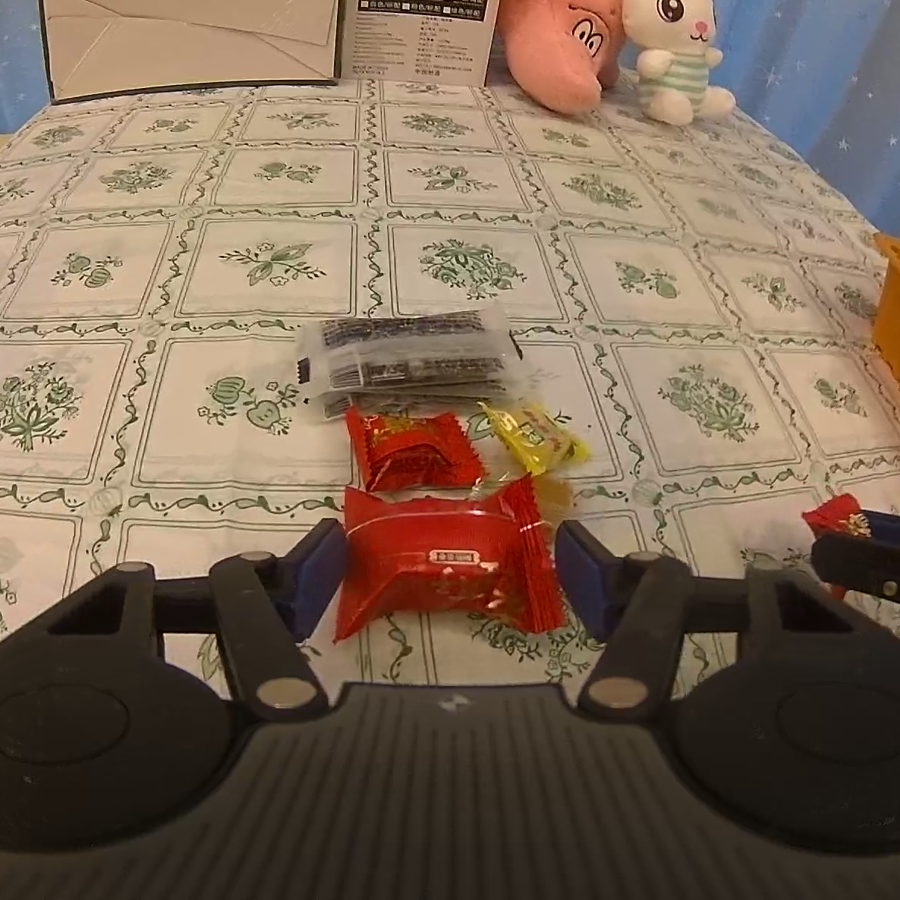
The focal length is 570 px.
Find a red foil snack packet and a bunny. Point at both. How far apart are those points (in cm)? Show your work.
Red foil snack packet: pixel (401, 452), depth ≈ 18.3 cm
Bunny: pixel (667, 7), depth ≈ 39.9 cm
Difference across the image ≈ 42.3 cm
Depth difference = 39.9 − 18.3 = 21.6 cm
Distance = √(difference across the image² + depth difference²) = √(42.3² + 21.6²) = 47.5 cm
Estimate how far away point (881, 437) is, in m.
0.252
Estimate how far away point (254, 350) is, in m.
0.227
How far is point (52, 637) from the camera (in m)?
0.060
